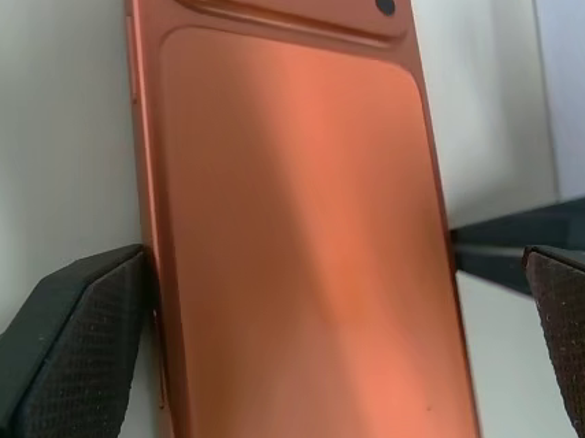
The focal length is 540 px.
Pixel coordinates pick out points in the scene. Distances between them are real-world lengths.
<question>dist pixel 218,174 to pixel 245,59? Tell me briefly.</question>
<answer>Going straight from pixel 218,174 to pixel 245,59 covers 2.4cm.</answer>
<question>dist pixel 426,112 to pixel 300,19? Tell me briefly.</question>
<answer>Going straight from pixel 426,112 to pixel 300,19 covers 4.0cm.</answer>
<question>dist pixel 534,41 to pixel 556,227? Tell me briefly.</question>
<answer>Going straight from pixel 534,41 to pixel 556,227 covers 10.2cm.</answer>
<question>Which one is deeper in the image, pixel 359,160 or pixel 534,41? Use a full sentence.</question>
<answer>Checking pixel 534,41 against pixel 359,160, the farther from the camera turns out to be pixel 534,41.</answer>
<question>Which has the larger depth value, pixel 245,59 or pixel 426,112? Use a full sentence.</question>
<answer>Of the pair pixel 245,59 and pixel 426,112, the one farther out is pixel 426,112.</answer>
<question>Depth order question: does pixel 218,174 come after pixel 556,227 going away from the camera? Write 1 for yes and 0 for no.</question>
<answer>0</answer>
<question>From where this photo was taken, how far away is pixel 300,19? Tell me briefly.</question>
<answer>The camera sees pixel 300,19 at a depth of 11.1cm.</answer>
